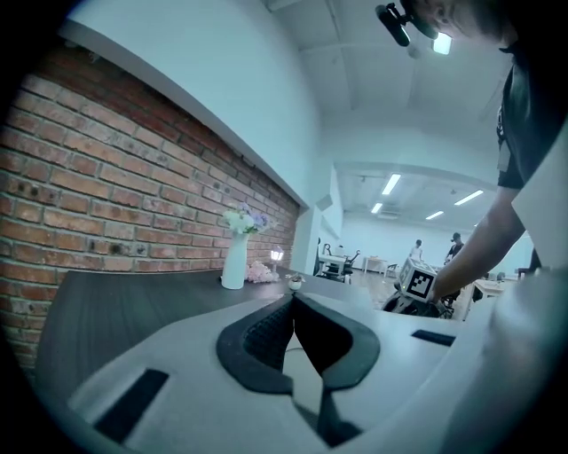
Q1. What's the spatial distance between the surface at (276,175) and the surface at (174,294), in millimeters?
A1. In the real scene, the surface at (276,175) and the surface at (174,294) are separated by 867 millimeters, point to point.

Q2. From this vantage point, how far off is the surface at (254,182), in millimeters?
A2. The range from the camera to the surface at (254,182) is 881 millimeters.

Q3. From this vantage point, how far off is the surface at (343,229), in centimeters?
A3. In this image, the depth of the surface at (343,229) is roughly 561.4 centimeters.

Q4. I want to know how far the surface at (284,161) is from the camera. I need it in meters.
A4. From the viewpoint of this photo, the surface at (284,161) is 0.944 meters away.

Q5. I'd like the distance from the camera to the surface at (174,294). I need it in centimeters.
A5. The surface at (174,294) has a depth from the camera of 32.0 centimeters.

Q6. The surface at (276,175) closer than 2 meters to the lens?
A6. Yep.

